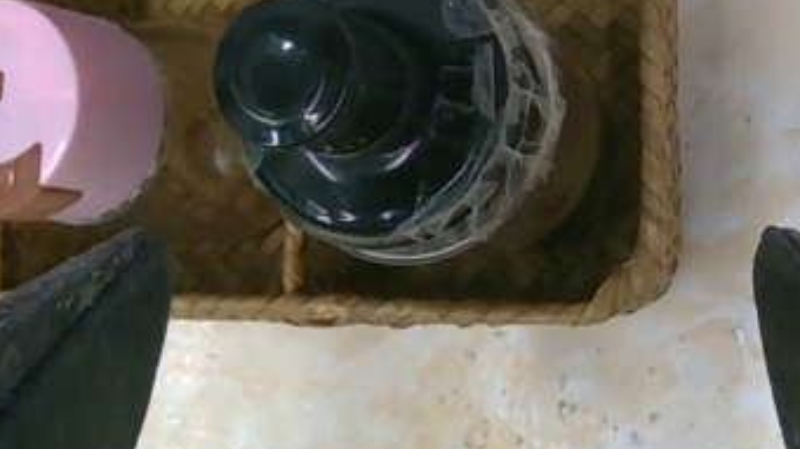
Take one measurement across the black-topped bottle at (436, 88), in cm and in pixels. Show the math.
Physical span ~ 5.9 cm
Edge pixels: (288, 215), (526, 12)
Apparent span = sqrt((526 - 288)**2 + (215 - 12)**2) = 313 px
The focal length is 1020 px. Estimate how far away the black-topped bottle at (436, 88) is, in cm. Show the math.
Distance = focal length * physical span / apparent span = 1020 * 5.9 / 313 = 19.2 cm
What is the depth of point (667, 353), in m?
0.278
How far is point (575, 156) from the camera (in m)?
0.244
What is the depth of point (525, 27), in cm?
20.2
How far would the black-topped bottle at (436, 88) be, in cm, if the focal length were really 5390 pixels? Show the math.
Distance = focal length * physical span / apparent span = 5390 * 5.9 / 313 = 101.6 cm
